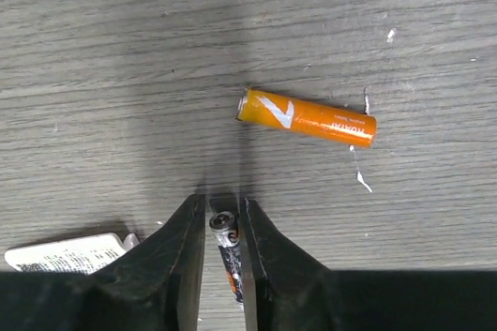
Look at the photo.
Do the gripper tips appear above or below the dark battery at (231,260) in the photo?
In the photo, the gripper tips are above the dark battery at (231,260).
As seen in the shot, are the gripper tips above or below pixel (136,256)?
In the shot, the gripper tips are above pixel (136,256).
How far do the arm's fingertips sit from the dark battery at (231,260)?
It measures 2.1 cm.
